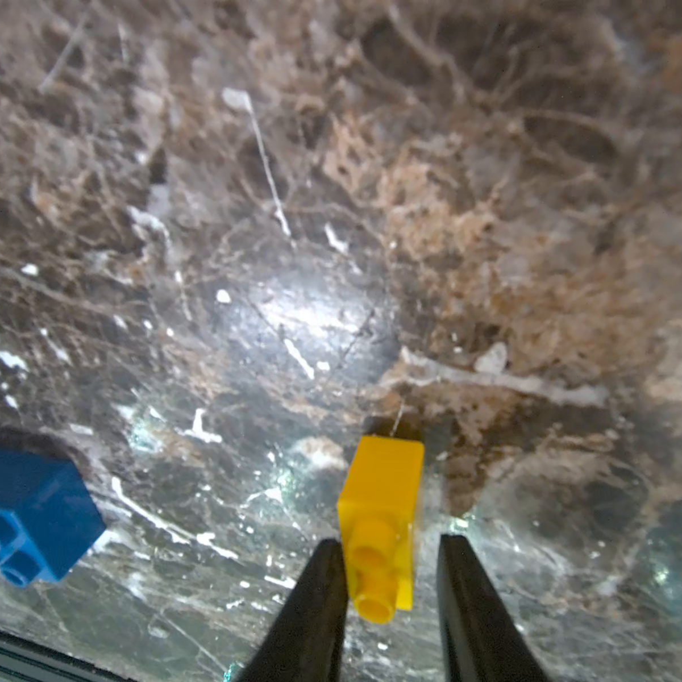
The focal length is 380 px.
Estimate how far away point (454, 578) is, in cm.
7.9
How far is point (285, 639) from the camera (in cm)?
6.4
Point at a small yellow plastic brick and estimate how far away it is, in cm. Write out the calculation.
Location: (377, 503)
Endpoints: (340, 527), (412, 532)
Apparent span = √((412 − 340)² + (532 − 527)²) = 72 px
Actual span ≈ 1.5 cm
Distance = focal length × actual span ÷ apparent span = 380 × 1.5 ÷ 72 = 7.9 cm
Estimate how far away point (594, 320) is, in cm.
7.1
